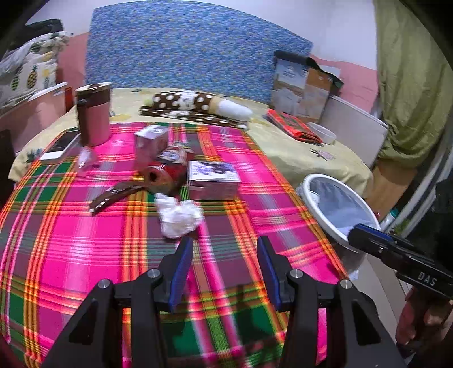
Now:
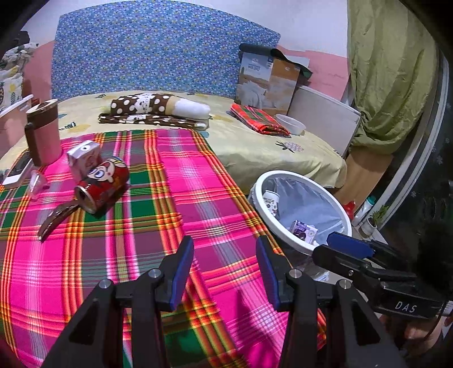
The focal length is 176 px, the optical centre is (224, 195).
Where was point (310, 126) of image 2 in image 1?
[340, 136]
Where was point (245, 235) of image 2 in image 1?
[300, 225]
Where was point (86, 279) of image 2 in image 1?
[151, 257]
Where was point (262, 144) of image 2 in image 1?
[298, 149]
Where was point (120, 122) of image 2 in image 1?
[162, 116]
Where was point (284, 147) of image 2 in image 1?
[318, 155]
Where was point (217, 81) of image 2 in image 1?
[252, 86]
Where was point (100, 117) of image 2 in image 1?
[141, 110]
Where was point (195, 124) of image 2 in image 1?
[237, 126]
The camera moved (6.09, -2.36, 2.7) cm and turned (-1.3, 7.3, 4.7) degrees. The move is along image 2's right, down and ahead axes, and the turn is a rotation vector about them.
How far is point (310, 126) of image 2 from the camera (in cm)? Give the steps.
Same point in image 1: (340, 136)
Lens distortion: too large to triangulate
Estimated depth ~ 116.6 cm
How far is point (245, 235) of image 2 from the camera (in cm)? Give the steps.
Same point in image 1: (300, 225)
Lens distortion: too large to triangulate
Estimated depth ~ 24.7 cm
